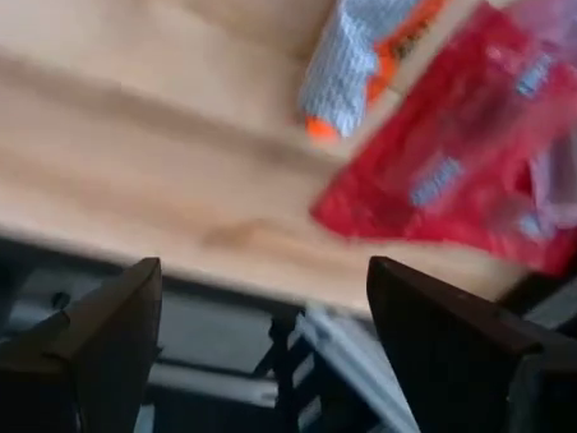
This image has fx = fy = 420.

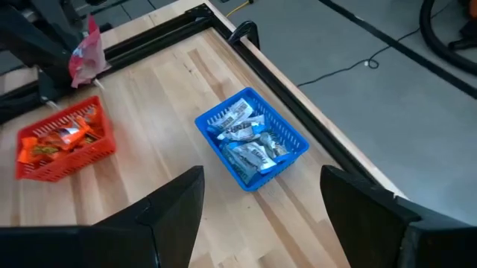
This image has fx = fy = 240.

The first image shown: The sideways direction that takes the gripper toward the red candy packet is right.
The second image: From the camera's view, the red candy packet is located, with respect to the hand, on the left.
